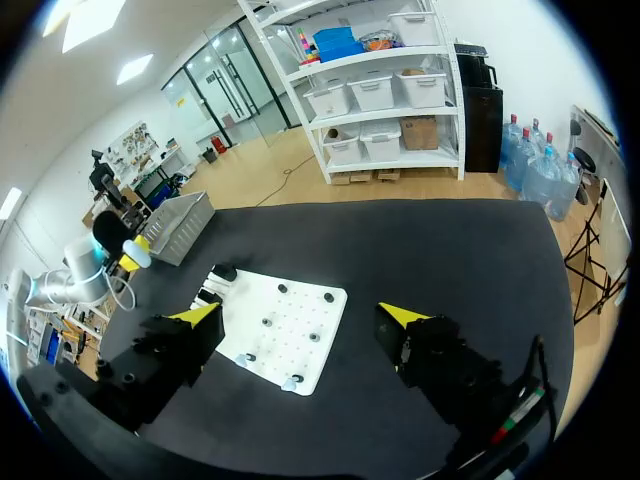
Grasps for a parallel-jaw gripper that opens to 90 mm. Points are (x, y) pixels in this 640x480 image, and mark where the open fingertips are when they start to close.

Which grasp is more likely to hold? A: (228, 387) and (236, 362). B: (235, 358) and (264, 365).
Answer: B

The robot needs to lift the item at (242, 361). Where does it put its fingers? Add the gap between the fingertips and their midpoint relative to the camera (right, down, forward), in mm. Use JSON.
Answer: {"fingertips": [[244, 374], [252, 347]], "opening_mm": 44, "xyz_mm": [-84, 182, 254]}

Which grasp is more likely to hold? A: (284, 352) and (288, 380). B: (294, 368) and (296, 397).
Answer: B

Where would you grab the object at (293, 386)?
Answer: [[284, 380], [309, 385]]

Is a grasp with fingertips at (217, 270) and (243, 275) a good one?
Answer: Yes

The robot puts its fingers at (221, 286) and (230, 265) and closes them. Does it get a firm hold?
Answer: Yes

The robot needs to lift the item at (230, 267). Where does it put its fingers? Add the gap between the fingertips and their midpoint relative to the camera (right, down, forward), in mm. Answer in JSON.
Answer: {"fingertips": [[213, 288], [227, 261]], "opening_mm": 67, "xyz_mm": [-176, 83, 399]}

